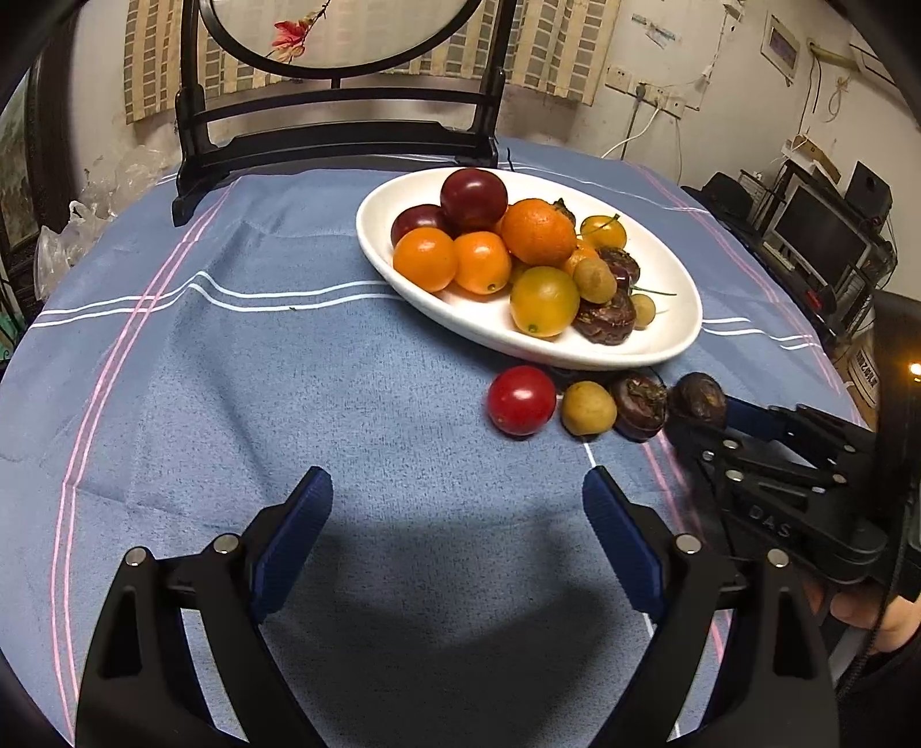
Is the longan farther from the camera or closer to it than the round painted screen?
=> closer
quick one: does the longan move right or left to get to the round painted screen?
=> left
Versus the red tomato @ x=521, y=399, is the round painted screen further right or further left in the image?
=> left
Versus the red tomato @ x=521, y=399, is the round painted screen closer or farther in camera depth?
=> farther
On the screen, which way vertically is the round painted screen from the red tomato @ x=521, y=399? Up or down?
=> up
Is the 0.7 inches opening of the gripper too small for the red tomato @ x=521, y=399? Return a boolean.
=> True
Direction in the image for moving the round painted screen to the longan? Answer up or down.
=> down
